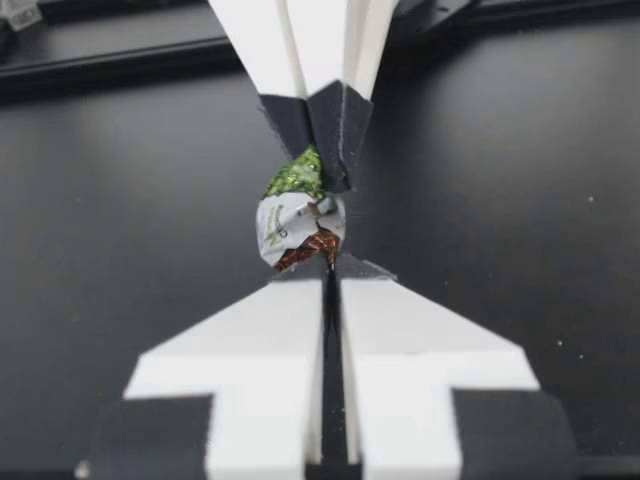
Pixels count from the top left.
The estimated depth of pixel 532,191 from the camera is 42cm.
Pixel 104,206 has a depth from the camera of 48cm.
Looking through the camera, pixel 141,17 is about 71cm away.
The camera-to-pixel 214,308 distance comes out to 39cm.
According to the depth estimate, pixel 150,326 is 39cm from the camera.
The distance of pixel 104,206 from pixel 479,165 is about 28cm.
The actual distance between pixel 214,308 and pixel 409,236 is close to 13cm.
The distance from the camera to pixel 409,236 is 41cm.
